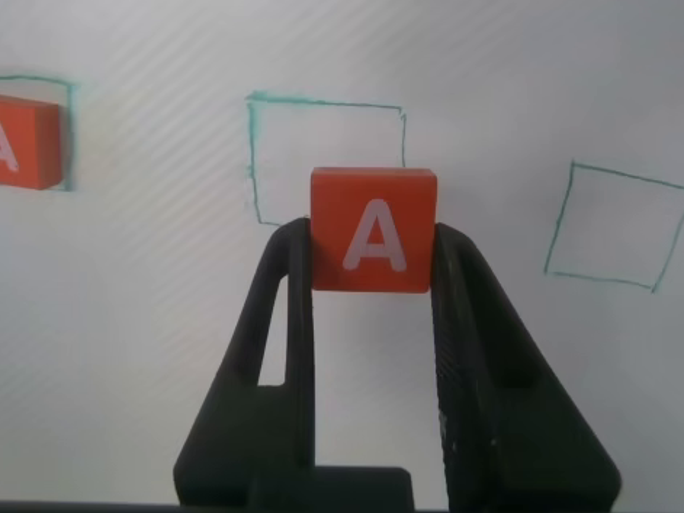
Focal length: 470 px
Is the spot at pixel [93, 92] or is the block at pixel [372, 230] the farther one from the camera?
the spot at pixel [93, 92]
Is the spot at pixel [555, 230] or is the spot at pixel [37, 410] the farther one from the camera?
the spot at pixel [37, 410]
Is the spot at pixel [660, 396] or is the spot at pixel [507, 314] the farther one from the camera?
the spot at pixel [660, 396]
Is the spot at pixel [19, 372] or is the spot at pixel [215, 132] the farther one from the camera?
the spot at pixel [19, 372]
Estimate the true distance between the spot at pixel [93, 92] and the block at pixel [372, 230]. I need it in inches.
4.9 in
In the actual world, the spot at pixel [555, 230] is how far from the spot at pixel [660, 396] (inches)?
4.0 in
